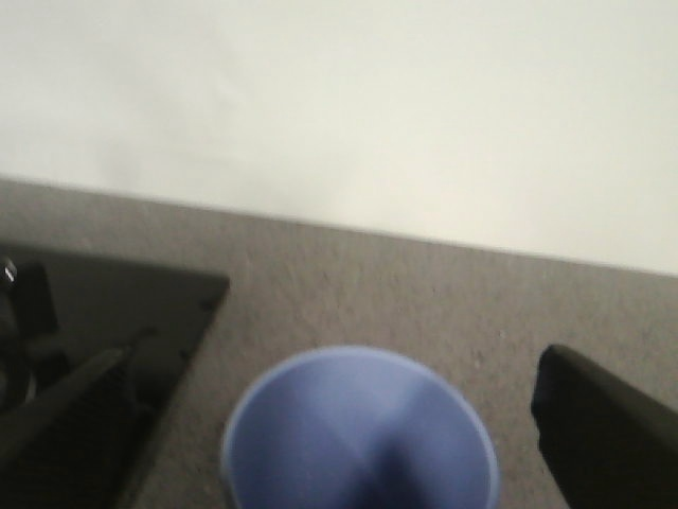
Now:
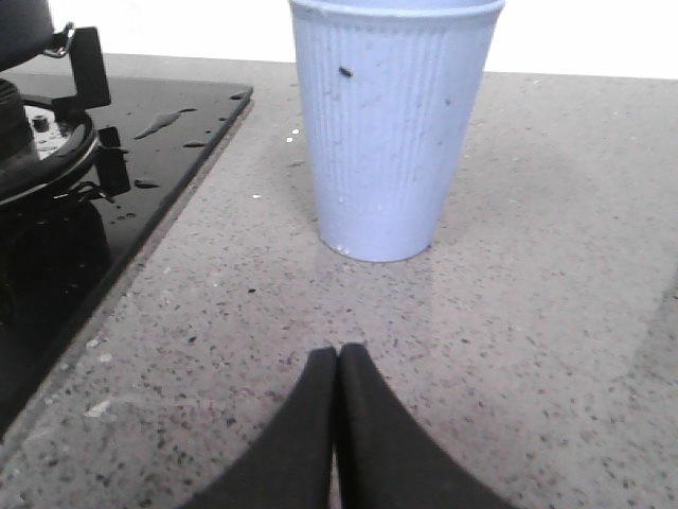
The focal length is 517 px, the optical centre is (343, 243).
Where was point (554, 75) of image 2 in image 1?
[570, 263]
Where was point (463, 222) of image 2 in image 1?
out of view
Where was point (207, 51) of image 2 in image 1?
[195, 198]
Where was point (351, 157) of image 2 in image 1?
out of view
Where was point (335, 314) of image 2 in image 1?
out of view
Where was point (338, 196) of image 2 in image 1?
out of view
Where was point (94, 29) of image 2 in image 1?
[42, 268]
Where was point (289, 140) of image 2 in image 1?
hidden
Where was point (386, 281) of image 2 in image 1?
out of view
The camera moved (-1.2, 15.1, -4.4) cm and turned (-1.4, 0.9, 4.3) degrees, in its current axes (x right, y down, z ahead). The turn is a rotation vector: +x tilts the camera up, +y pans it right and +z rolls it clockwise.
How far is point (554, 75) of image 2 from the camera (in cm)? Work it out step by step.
Match in image 1: (570, 263)
Lens distortion: small
Without the rotation = (570, 263) rotated by (1.4, -0.9, -4.3) degrees = (561, 234)
Disparity in y = 234 - 75 = 159 px
Pixels from centre = 234 - 243 = -9 px
Depth = (focal length · move down - pixels from centre · move ahead) / disparity = (517 · 15.1 - (-9) · (-4.4)) / 159 = (7806.7 - 39.6) / 159 = 7767.1 / 159 = 48.8 cm
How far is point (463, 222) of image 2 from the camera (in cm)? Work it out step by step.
Match in image 1: out of view, so can't triangulate
Depth by eye ≈ 26.8 cm
